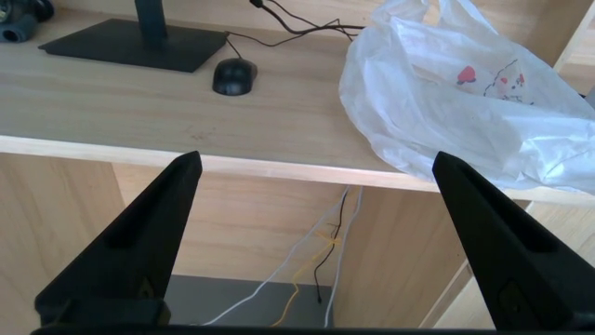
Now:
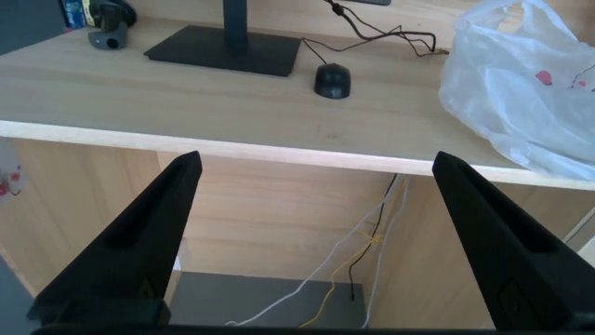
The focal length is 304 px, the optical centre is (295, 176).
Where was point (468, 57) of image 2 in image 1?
[359, 50]
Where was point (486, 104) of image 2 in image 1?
[368, 101]
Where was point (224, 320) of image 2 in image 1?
[183, 322]
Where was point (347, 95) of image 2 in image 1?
[246, 92]
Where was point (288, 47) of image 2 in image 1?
[210, 42]
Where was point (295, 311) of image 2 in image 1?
[257, 313]
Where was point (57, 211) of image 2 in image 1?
out of view
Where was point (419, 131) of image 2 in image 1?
[305, 131]
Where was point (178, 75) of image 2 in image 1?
[68, 71]
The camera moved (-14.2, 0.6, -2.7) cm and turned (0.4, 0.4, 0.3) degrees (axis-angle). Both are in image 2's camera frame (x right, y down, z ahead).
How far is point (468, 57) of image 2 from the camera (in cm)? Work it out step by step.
Same point in image 1: (359, 50)
Lens distortion: small
With the camera's turn undone = (359, 50) rotated by (-0.4, -0.4, -0.3) degrees = (356, 52)
Disparity in x = 356 - 468 = -112 px
Pixels from centre = 356 - 295 = 61 px
Depth = (focal length × move right - pixels from centre × move ahead) / disparity = (304 × (-14.2) - 61 × (-2.7)) / (-112) = (-4316.8 - (-164.7)) / (-112) = -4152.1 / (-112) = 37.1 cm
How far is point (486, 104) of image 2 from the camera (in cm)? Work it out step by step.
Same point in image 1: (368, 101)
Lens distortion: small
With the camera's turn undone = (368, 101) rotated by (-0.4, -0.4, -0.3) degrees = (365, 103)
Disparity in x = 365 - 486 = -121 px
Pixels from centre = 365 - 295 = 70 px
Depth = (focal length × move right - pixels from centre × move ahead) / disparity = (304 × (-14.2) - 70 × (-2.7)) / (-121) = (-4316.8 - (-189)) / (-121) = -4127.8 / (-121) = 34.1 cm
